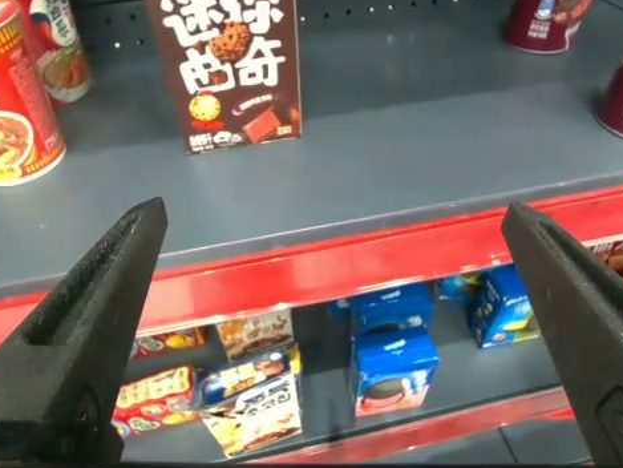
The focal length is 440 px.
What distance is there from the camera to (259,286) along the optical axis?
0.259m

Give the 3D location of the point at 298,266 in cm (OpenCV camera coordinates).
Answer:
(-0.8, 2.0, 25.8)

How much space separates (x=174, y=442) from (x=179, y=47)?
493 millimetres

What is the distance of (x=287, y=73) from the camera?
0.988 ft

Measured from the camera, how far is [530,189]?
28.0cm

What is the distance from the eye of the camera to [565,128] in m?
0.322

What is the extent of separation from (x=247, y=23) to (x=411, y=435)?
575 mm

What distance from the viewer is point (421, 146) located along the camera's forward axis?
0.316 m

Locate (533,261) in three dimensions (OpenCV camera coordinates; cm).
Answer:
(5.8, 0.7, 11.5)

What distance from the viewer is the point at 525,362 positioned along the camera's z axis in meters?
0.674

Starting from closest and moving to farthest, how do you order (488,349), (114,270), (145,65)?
(114,270)
(145,65)
(488,349)

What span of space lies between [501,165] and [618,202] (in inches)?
3.37

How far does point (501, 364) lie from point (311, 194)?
532 millimetres

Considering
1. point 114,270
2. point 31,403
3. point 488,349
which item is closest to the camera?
point 31,403

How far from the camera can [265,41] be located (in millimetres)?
284

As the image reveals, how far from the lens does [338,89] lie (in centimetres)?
37.8

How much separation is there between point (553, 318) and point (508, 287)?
56.5 centimetres

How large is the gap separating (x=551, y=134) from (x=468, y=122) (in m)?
0.058

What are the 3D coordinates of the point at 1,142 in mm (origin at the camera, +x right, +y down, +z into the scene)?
(-216, -63, 294)

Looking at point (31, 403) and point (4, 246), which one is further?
point (4, 246)

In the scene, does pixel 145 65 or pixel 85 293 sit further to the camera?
pixel 145 65

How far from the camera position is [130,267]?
0.100 m

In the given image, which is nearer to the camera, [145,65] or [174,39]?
[174,39]
